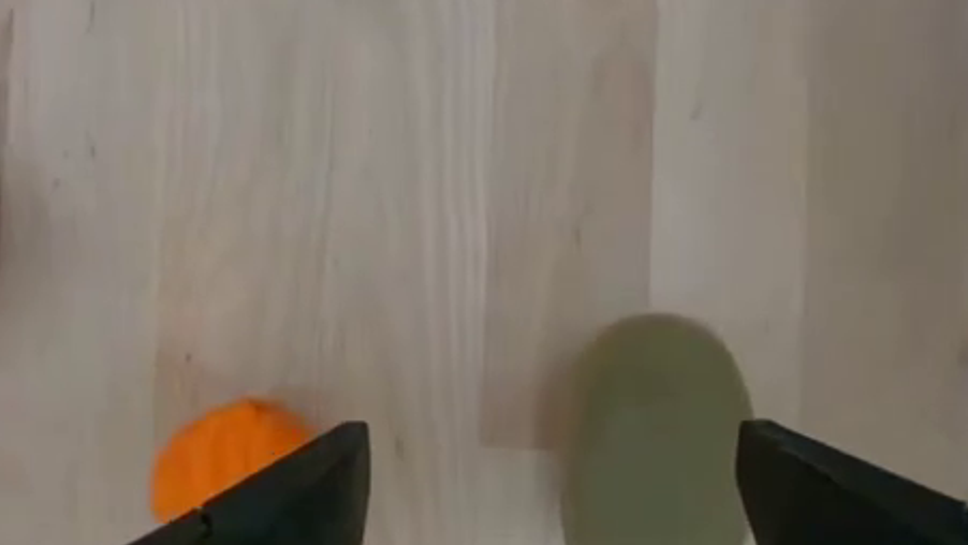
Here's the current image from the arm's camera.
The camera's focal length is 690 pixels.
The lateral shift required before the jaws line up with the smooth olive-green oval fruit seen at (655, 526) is 0.029 metres to the right.
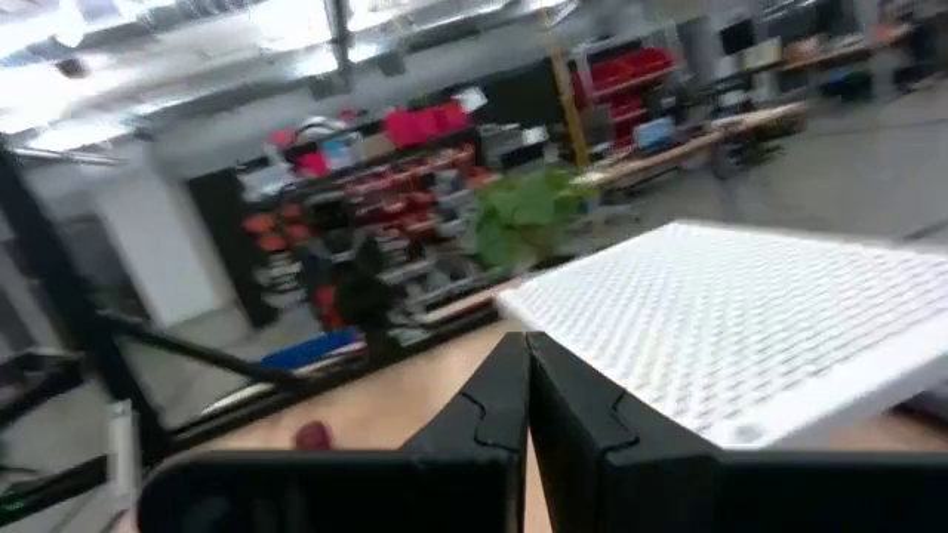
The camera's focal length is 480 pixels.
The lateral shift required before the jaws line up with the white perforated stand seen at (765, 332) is 0.149 metres to the right.
